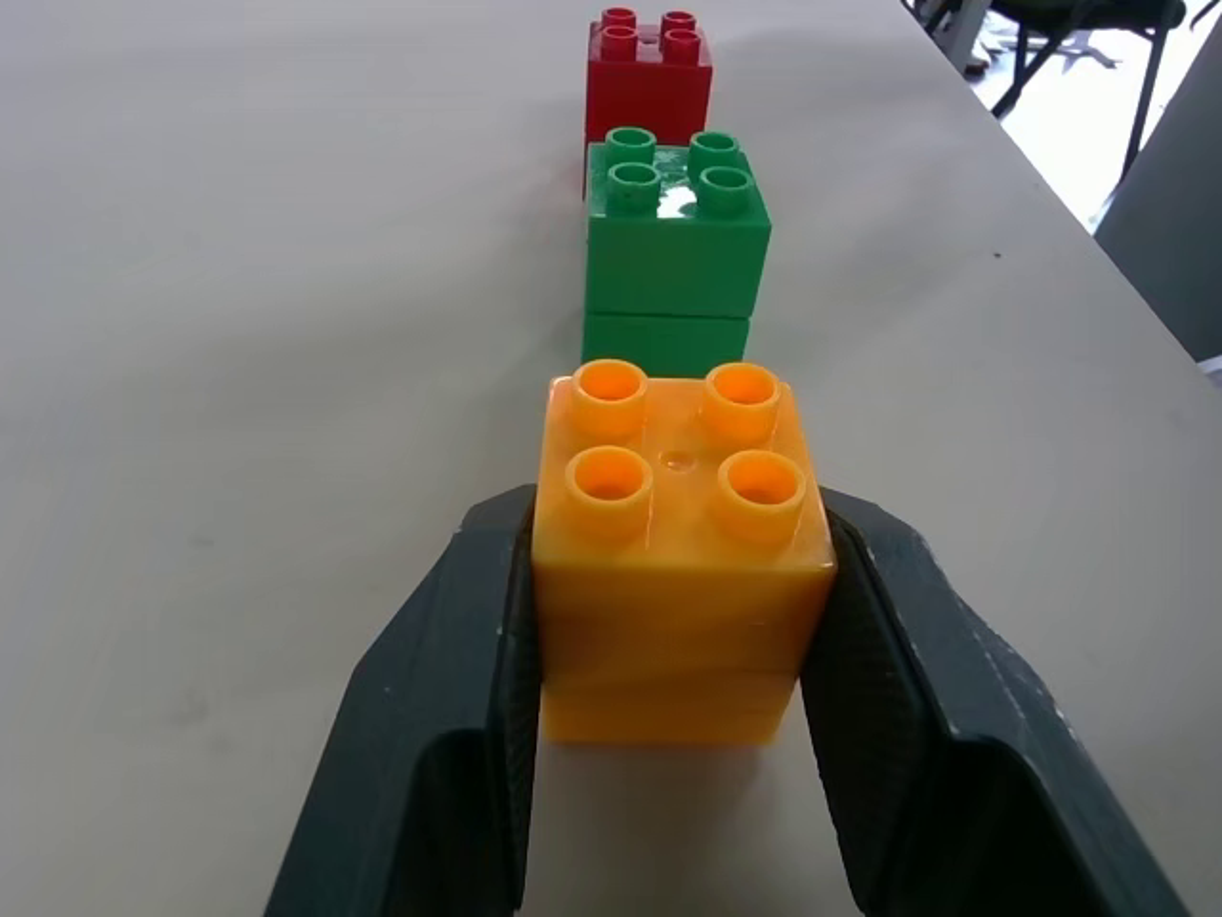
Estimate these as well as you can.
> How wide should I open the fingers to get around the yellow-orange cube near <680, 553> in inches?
Around 1.2 inches, I'd say.
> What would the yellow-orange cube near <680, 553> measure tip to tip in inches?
My estimate is 1.7 inches.
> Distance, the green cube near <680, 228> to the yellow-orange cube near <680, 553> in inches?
The distance is about 3.1 inches.
